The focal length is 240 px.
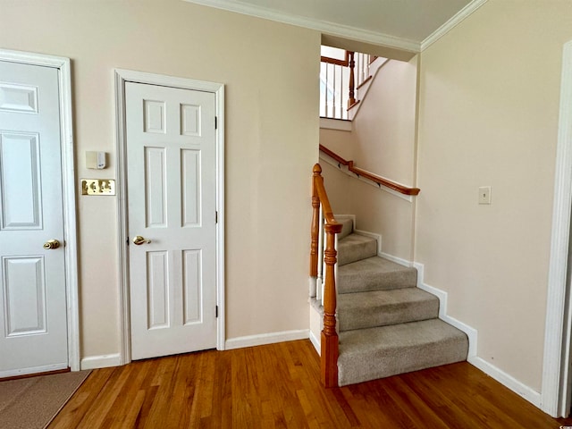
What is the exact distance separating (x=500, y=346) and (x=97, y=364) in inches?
108

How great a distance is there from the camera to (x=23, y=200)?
5.14 feet

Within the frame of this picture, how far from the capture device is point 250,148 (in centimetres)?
190

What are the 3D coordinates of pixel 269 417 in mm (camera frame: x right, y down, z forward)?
(-90, 1108, 1316)

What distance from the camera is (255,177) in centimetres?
192

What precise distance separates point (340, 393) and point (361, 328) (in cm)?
50

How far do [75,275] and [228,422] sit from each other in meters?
1.36

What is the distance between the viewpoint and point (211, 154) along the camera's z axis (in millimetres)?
1830

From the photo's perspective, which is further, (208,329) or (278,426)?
(208,329)

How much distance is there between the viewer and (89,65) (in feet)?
5.27

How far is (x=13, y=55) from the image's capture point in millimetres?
1491

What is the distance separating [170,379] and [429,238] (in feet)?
7.58

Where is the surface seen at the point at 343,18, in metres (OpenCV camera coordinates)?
(0.46, -1.57, 1.93)

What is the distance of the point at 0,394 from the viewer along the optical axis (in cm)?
145

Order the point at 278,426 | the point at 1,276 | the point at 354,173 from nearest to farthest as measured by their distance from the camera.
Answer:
the point at 278,426 < the point at 1,276 < the point at 354,173

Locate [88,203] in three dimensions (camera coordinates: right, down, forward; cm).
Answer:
(-134, -8, 165)

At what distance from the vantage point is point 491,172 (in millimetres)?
1662

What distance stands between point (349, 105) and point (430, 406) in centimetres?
350

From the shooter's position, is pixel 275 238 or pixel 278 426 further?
pixel 275 238

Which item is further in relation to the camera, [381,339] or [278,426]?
[381,339]

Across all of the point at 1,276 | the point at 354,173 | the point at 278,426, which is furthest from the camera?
the point at 354,173

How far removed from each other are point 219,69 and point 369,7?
1.22m

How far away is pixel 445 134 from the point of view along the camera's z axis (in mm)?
2010
